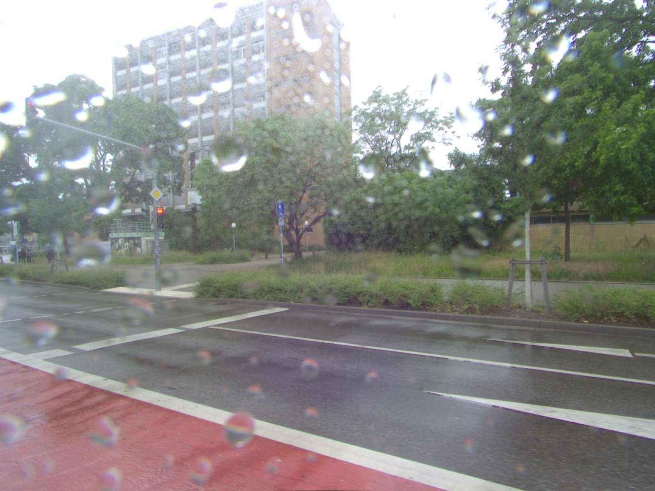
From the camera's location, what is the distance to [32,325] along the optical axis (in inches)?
331

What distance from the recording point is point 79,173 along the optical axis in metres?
41.3

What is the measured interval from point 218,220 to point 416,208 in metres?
10.8

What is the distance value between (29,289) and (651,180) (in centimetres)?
2303

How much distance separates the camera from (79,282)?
18748 millimetres

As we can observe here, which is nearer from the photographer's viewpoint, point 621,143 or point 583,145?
point 583,145

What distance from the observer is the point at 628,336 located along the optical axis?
7049 millimetres

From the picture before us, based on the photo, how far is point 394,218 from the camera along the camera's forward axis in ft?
70.6

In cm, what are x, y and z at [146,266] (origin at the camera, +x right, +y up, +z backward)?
(-1325, -147, -2927)

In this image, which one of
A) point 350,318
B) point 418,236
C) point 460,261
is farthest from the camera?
point 418,236

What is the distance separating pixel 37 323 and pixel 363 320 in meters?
7.22

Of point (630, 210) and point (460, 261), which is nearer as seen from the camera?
point (630, 210)

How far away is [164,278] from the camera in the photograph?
20.1m

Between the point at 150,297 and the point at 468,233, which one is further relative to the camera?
the point at 468,233

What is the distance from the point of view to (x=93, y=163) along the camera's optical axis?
51.6 metres

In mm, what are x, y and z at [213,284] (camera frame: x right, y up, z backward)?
(-3759, -1239, -13110)

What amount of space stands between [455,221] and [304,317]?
15.0m

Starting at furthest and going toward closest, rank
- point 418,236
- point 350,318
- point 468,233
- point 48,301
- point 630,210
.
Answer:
point 468,233 > point 418,236 > point 48,301 > point 630,210 > point 350,318

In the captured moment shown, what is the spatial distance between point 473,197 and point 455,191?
431cm

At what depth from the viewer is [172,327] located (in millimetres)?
8040

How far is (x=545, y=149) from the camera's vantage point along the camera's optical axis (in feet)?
26.9

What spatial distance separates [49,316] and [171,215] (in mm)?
39988

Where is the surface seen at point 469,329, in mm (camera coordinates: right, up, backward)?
(2928, -1679, -8306)
